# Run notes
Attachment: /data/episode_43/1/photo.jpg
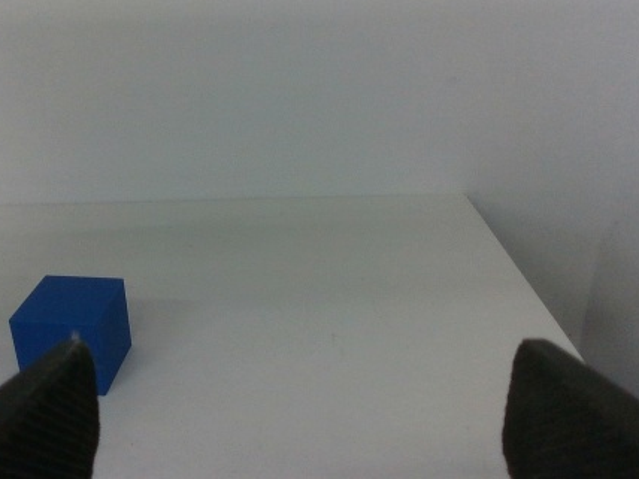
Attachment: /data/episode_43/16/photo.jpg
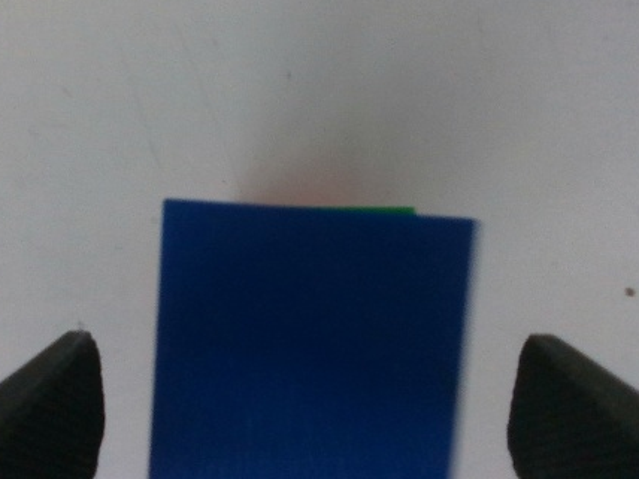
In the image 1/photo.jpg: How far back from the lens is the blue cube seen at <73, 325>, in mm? 379 mm
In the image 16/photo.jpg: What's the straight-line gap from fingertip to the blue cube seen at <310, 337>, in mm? 38 mm
